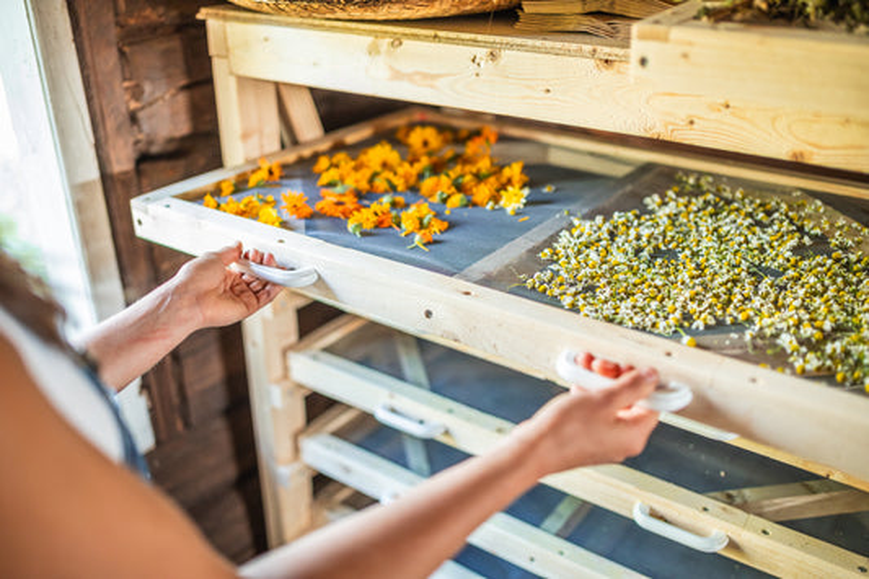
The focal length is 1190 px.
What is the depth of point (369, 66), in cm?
150.0
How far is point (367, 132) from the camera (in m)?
1.88
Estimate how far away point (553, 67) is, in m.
1.36
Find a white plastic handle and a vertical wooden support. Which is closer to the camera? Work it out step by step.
White plastic handle: at (599, 382), depth ~ 118.2 cm
Vertical wooden support: at (276, 318), depth ~ 172.1 cm
Comparison: 118.2 < 172.1
Closer to the camera: white plastic handle
